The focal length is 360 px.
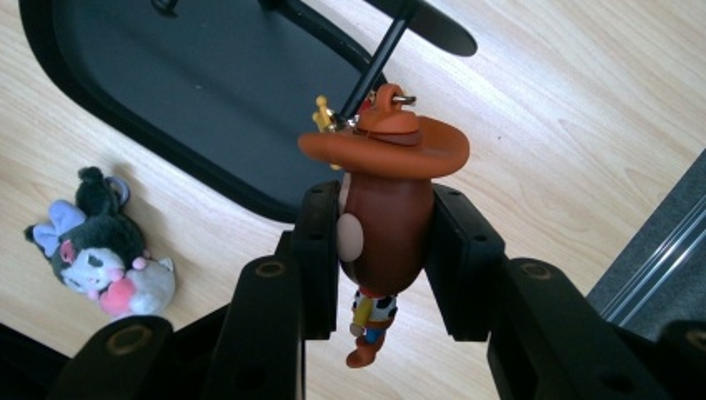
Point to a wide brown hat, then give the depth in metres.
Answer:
[392, 140], 0.087 metres

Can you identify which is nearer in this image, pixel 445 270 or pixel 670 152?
pixel 445 270

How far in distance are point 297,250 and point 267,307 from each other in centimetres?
1.7

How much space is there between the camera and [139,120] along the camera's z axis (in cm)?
30.0

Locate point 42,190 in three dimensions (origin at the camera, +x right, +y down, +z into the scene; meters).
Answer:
(-0.270, -0.008, 0.313)

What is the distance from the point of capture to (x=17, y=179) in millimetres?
311

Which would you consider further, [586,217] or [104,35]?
[586,217]

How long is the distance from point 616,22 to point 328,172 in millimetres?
262

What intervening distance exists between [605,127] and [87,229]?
1.398 feet

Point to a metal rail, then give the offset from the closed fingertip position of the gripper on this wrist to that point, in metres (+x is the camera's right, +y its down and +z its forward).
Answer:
(666, 250), offset (0.900, 0.141, 0.926)

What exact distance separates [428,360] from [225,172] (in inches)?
10.11

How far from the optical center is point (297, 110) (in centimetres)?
29.8

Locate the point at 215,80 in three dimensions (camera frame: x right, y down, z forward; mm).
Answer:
(-111, -97, 294)

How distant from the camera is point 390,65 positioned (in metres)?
0.295

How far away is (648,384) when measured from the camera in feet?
0.151

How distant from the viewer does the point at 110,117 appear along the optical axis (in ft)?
0.981

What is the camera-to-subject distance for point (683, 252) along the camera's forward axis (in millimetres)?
1039

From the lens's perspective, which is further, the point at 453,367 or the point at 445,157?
the point at 453,367

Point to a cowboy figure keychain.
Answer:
(383, 225)

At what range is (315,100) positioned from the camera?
30.1cm
